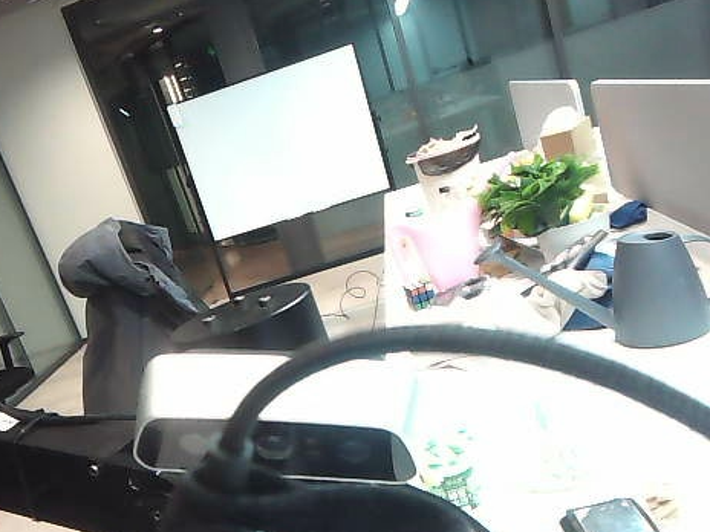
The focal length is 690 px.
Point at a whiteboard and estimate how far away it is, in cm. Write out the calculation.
Pixel: (279, 145)
Endpoints: (193, 175), (370, 116)
Apparent size = sqrt((370 - 193)^2 + (175 - 116)^2) = 187 px
Actual size: about 117.9 cm
Distance = focal length * actual size / apparent size = 690 * 117.9 / 187 = 435.0 cm
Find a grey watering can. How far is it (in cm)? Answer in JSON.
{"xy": [663, 311], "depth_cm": 112.0}
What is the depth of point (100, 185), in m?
5.594
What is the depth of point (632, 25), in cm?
483.6
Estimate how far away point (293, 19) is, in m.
5.271
